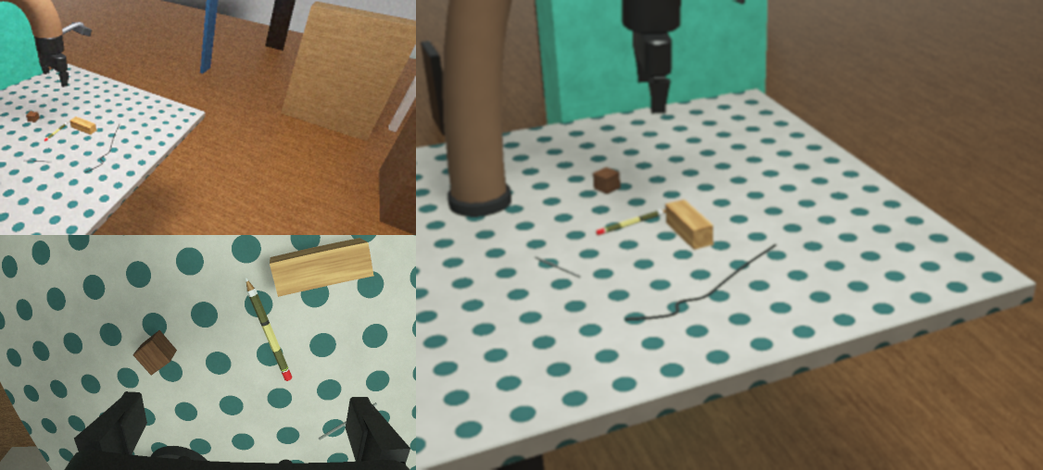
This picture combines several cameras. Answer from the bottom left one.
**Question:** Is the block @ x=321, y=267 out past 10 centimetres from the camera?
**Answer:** yes

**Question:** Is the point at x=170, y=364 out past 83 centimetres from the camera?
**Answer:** no

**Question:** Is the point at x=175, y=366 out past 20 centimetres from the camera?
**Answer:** yes

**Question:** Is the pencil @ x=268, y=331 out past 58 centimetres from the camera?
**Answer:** no

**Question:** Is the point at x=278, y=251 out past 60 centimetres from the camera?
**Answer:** no

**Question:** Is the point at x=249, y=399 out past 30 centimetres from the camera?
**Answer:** yes

